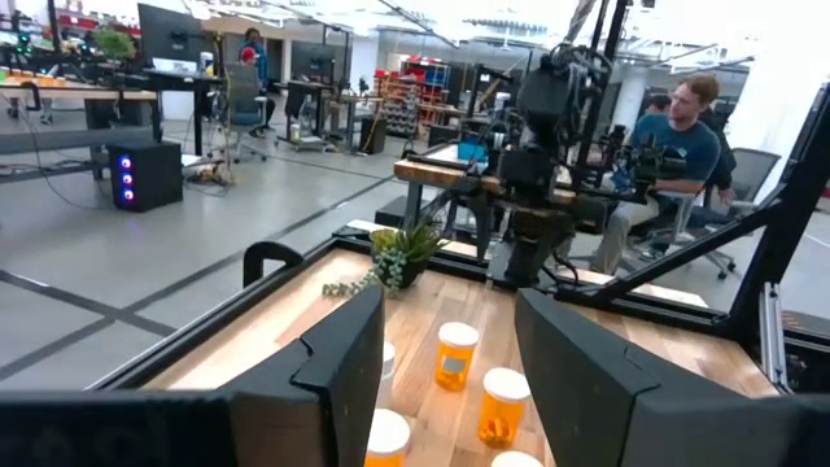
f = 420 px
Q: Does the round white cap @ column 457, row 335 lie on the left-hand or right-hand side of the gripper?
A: right
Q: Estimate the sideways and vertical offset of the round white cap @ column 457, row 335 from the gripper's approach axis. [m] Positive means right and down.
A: [0.035, 0.222]
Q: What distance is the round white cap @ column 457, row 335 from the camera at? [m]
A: 0.495
